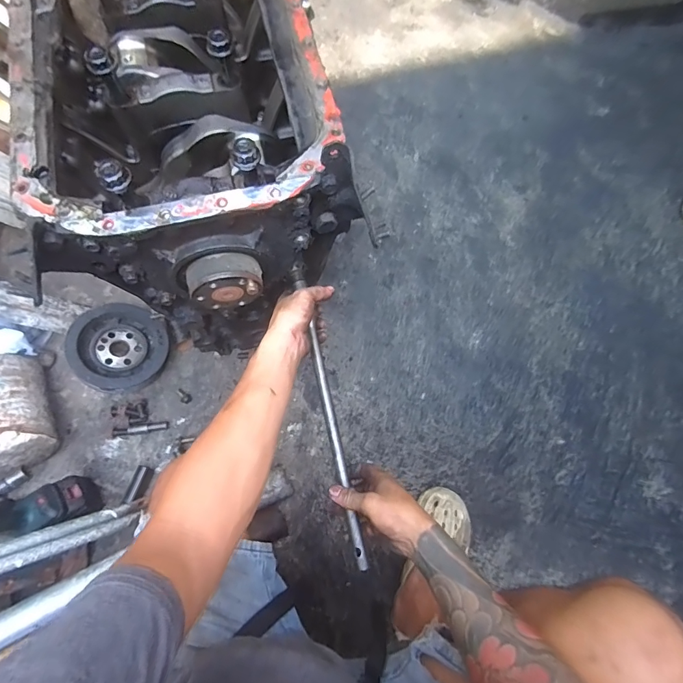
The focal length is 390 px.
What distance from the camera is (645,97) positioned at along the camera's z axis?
3.922 ft

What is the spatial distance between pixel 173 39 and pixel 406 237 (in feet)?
2.101

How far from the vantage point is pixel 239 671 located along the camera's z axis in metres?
0.401

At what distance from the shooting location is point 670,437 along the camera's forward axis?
2.654 ft

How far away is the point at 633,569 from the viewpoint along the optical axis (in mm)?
711

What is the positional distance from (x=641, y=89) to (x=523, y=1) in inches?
22.21

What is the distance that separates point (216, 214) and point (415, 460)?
61.2 cm

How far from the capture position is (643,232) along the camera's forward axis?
3.277 ft

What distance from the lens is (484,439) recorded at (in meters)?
0.821

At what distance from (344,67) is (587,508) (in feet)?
4.502

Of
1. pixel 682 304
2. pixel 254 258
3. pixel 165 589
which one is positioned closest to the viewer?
pixel 165 589

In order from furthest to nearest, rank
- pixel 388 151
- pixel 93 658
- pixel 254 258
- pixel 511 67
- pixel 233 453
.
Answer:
pixel 511 67 > pixel 388 151 > pixel 254 258 > pixel 233 453 > pixel 93 658

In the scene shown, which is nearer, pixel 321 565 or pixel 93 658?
pixel 93 658

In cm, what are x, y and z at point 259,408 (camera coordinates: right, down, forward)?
(-8.8, 7.2, 42.1)

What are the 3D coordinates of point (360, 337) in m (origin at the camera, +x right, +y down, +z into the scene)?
(0.043, -0.008, 0.918)

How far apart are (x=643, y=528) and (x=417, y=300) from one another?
0.624 m

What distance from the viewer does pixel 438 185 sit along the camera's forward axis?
1.079 meters

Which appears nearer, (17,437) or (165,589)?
(165,589)

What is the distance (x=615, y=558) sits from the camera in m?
0.719

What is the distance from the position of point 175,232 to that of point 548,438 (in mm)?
787

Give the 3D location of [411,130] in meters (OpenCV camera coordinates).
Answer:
(0.206, -0.617, 1.157)

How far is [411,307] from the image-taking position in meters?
0.944

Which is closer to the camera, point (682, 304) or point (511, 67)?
point (682, 304)
